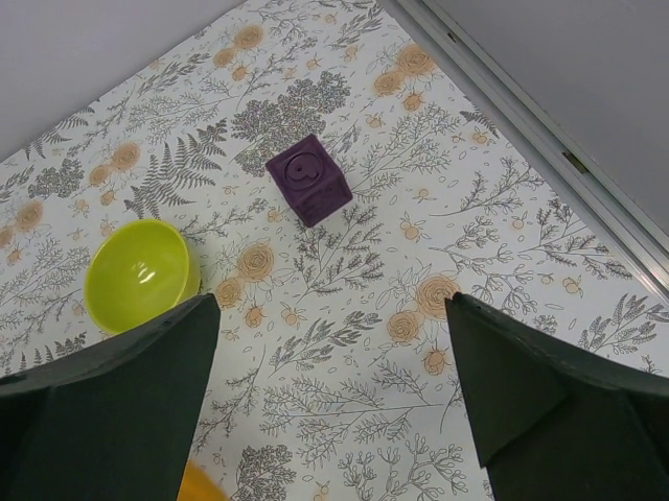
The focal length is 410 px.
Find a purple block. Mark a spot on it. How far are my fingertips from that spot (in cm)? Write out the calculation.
Where the fingertips would meet: pixel (331, 303), depth: about 14.9 cm
Purple block: pixel (309, 180), depth: about 36.6 cm
Ahead = object depth - fingertip depth = 36.6 - 14.9 = 21.7 cm
Right of the fingertips: about -2.2 cm
Down from the fingertips: about -8.5 cm
Straight-line distance = sqrt(ahead^2 + right^2 + down^2) = sqrt(21.7^2 + (-2.2)^2 + (-8.5)^2) = 23.4 cm
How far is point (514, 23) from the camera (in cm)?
39.2
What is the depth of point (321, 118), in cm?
44.5
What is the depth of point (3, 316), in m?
0.468
